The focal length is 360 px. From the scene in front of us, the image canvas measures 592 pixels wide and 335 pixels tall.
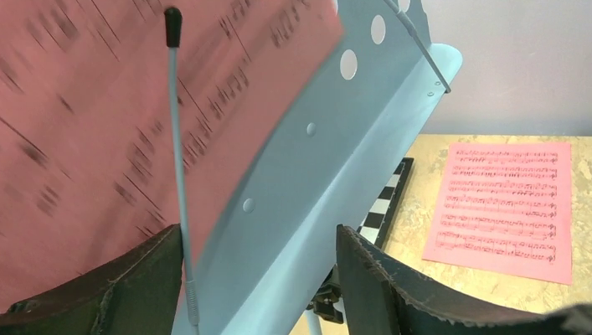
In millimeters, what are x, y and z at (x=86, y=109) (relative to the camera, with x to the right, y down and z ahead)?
(-82, -23, 136)

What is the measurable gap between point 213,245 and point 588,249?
0.619 meters

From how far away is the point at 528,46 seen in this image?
0.658 metres

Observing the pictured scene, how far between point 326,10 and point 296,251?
0.148m

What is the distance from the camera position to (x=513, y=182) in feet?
2.267

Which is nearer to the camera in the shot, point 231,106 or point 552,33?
point 231,106

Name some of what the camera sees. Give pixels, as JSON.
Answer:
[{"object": "thin wire page holder", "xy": [178, 161]}]

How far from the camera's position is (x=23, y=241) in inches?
5.03

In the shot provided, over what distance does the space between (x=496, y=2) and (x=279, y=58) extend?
23.38 inches

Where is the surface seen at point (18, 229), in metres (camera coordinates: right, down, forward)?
(-0.103, 0.023, 0.127)

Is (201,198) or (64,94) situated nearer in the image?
(64,94)

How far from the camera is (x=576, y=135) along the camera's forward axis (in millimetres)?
709

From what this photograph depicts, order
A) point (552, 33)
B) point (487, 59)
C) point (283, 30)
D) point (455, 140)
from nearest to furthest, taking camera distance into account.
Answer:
point (283, 30)
point (552, 33)
point (487, 59)
point (455, 140)

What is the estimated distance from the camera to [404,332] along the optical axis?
72 mm

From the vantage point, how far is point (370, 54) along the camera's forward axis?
0.855ft

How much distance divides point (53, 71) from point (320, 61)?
5.65 inches

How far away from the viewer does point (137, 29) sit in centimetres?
14.3

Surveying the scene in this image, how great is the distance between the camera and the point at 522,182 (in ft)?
2.238
